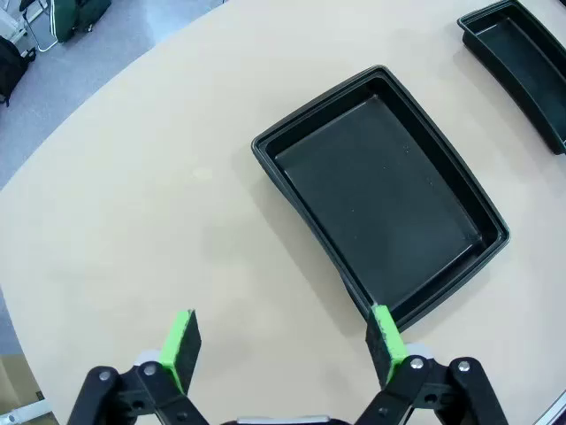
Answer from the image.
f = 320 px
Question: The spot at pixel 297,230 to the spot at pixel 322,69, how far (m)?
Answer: Just about 0.162 metres.

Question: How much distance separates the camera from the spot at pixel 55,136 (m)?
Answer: Roughly 0.319 metres from the viewpoint.

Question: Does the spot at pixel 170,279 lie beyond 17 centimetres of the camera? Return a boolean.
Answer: True

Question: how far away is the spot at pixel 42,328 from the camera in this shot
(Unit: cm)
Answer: It's roughly 27.6 centimetres from the lens.

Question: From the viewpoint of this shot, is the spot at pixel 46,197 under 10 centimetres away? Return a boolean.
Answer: False

